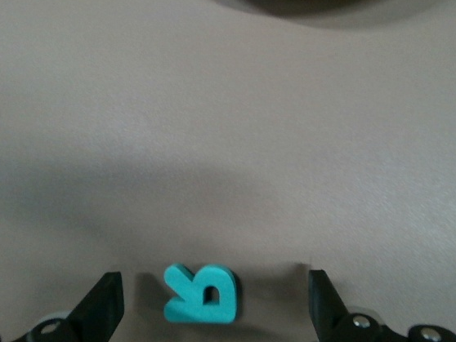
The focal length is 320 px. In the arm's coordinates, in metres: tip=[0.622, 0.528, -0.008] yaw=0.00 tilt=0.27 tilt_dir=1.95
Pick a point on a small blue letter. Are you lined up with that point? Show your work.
Small blue letter: at (192, 306)
Going straight down, the gripper lands at: (216, 275)
Gap right in the image ~ -0.010 m
Gap up in the image ~ -0.011 m
Image right, in the arm's axes = (cos(yaw), sin(yaw)) = (cos(0.00), sin(0.00)) = (1.000, 0.000)
Image up, in the arm's axes = (-sin(yaw), cos(yaw)) = (0.000, 1.000)
Move = gap right * image right + gap up * image up = -0.010 * (1.000, 0.000) + (-0.011) * (0.000, 1.000) = (-0.010, -0.011) m
Goal = tip + move = (0.622, 0.528) + (-0.010, -0.011) = (0.612, 0.517) m
Length of the move = sqrt((-0.010)**2 + (-0.011)**2) = 0.015 m
Lined up (within 0.02 m)? 0.015 < 0.02, so yes
